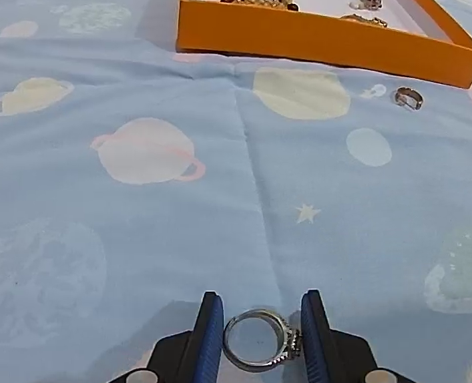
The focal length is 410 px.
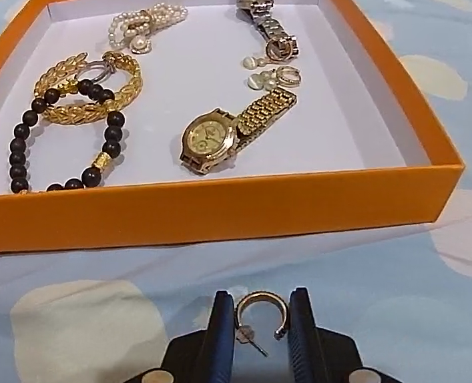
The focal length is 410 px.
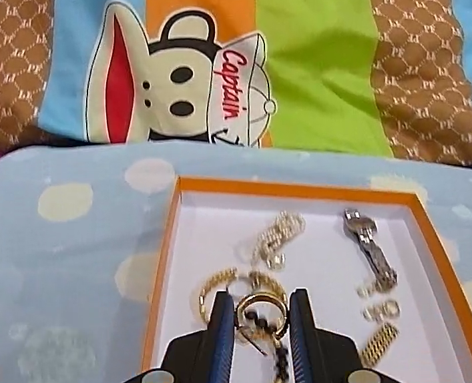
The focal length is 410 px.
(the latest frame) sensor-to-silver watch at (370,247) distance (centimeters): 31.5
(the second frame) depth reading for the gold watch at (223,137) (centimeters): 16.5
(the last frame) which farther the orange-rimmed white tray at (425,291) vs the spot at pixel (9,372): orange-rimmed white tray at (425,291)
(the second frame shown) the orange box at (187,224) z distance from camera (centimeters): 13.5
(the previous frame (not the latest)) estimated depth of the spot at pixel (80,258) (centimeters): 14.1
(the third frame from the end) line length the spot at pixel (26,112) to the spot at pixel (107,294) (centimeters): 11.3
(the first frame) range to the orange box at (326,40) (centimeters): 23.3
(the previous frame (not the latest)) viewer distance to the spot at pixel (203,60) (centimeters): 22.6
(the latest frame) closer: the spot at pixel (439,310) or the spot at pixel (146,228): spot at pixel (439,310)
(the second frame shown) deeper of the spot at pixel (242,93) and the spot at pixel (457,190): spot at pixel (242,93)
